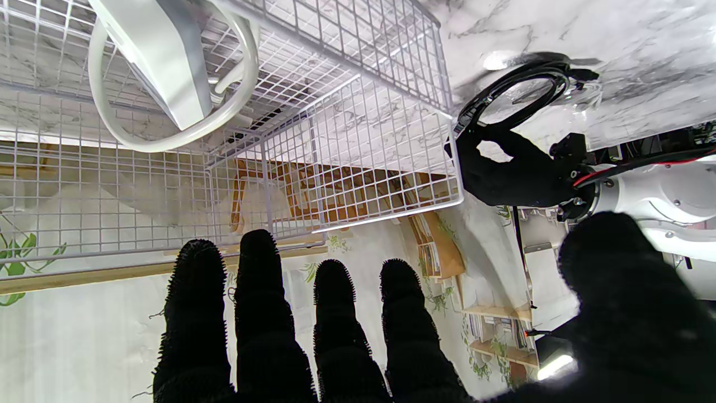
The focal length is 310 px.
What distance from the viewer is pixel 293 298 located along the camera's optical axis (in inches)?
29.56

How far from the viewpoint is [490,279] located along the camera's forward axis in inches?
51.23

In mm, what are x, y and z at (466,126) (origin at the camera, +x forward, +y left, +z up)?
(386, -147, 99)

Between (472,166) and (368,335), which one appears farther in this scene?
(368,335)

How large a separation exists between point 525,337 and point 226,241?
1.320 m

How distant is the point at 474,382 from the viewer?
1.082 meters

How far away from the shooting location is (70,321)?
51.6cm

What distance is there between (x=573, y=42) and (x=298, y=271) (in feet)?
2.246

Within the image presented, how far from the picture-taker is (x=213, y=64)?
27.6 centimetres

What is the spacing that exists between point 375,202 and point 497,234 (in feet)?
2.271

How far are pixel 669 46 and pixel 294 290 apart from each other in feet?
2.498

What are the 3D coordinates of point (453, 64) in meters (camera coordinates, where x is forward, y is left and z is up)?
(0.328, -0.111, 0.151)

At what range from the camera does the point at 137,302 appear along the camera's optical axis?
0.573 metres

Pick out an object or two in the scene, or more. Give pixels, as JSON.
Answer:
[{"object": "black cable", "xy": [472, 109]}, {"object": "drawer", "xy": [363, 168]}, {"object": "white cable coil", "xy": [184, 136]}, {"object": "white adapter", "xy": [163, 62]}]

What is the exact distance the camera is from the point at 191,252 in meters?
0.104

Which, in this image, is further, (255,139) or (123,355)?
(123,355)

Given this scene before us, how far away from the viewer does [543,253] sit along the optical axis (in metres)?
2.453

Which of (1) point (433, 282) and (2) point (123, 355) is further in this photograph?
(1) point (433, 282)
